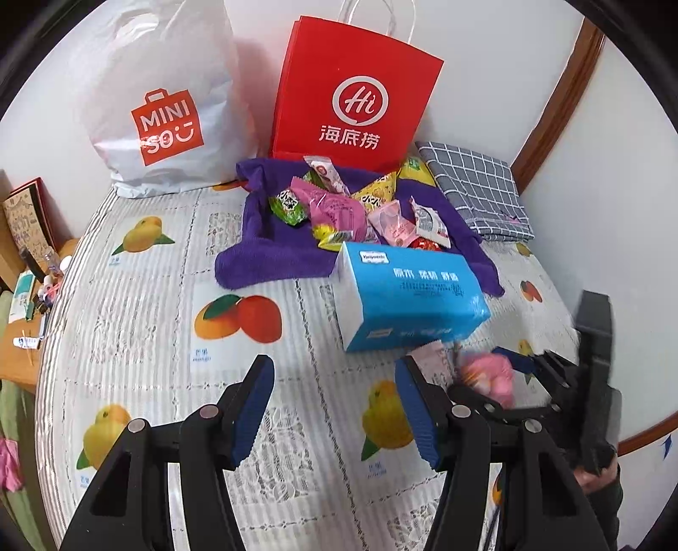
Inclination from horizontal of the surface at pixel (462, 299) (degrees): 8°
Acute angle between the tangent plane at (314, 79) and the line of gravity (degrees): 2°
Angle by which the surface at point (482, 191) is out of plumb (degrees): 68°
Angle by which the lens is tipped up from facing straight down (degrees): 44°
